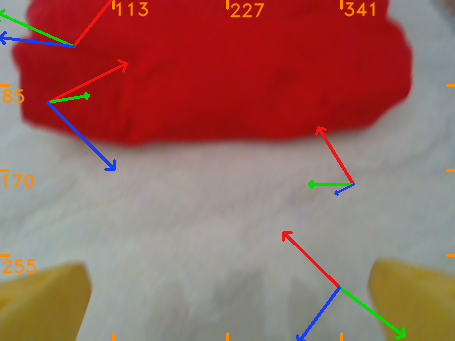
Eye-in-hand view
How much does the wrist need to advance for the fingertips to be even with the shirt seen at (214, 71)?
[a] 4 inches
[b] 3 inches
[a] 4 inches

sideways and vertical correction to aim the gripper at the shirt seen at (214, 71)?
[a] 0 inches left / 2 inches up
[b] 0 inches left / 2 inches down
[a] 0 inches left / 2 inches up

